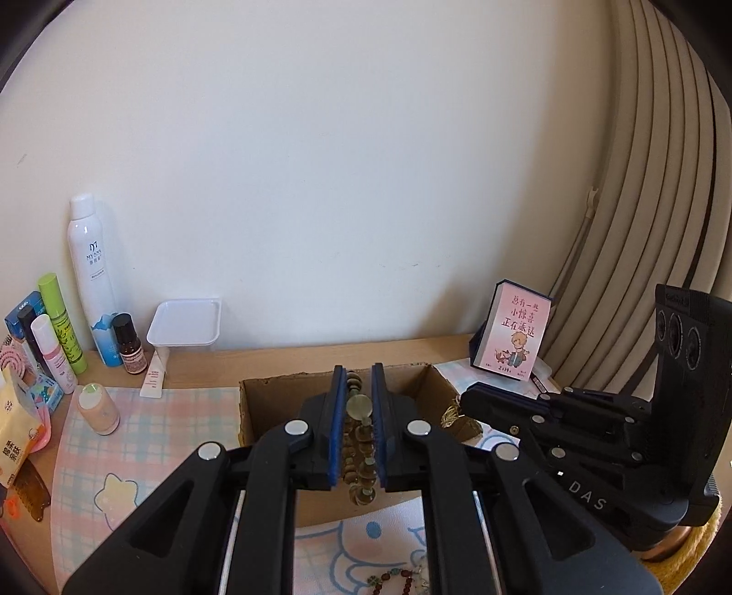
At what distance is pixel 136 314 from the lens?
30.6 cm

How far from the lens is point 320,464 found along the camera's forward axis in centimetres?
6.6

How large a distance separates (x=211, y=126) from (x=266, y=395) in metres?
0.288

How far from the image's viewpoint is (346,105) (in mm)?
270

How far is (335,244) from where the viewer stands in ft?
1.197

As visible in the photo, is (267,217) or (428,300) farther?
(428,300)

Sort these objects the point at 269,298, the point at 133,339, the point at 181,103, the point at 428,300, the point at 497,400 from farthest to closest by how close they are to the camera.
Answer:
the point at 428,300
the point at 269,298
the point at 133,339
the point at 181,103
the point at 497,400

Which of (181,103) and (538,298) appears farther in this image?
(538,298)

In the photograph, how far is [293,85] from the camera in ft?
0.776

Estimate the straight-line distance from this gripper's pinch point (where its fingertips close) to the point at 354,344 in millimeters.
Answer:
328

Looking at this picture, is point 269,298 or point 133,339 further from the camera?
point 269,298

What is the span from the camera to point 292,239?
0.344m

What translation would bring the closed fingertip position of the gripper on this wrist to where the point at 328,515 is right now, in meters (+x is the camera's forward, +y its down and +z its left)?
(0.065, 0.146, 0.028)

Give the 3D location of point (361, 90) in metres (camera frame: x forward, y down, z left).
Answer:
(0.262, -0.258, -0.001)

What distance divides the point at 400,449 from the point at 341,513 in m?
0.192

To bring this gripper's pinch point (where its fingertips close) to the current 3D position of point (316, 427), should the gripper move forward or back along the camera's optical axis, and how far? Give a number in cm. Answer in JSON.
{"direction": "back", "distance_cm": 5.1}

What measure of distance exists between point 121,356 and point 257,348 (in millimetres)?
216

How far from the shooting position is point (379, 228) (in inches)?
14.65

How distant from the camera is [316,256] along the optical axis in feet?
1.199

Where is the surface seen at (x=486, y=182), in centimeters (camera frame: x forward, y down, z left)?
(38.3, -19.8, -19.7)

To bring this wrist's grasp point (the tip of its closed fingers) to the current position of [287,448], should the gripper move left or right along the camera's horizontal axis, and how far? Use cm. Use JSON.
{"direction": "left", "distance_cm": 2.0}

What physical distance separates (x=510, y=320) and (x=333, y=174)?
13.34 inches

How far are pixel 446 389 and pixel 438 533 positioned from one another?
0.205 metres

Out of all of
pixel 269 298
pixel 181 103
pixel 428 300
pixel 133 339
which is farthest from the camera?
pixel 428 300

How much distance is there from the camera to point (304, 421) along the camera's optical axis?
0.080 metres

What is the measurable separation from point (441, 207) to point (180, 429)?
1.463ft

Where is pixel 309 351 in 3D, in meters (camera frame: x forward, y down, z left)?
(0.412, 0.066, 0.078)
